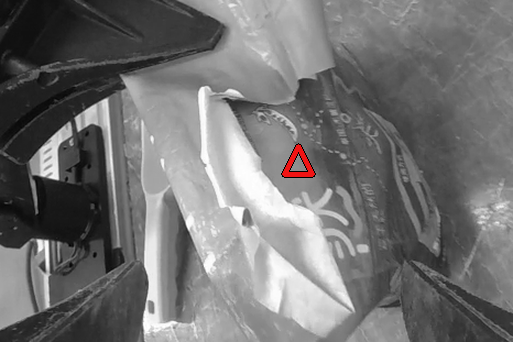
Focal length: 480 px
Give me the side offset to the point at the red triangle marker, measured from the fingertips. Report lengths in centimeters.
right by 1.1 centimeters
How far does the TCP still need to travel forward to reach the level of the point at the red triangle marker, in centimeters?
6.1 centimeters
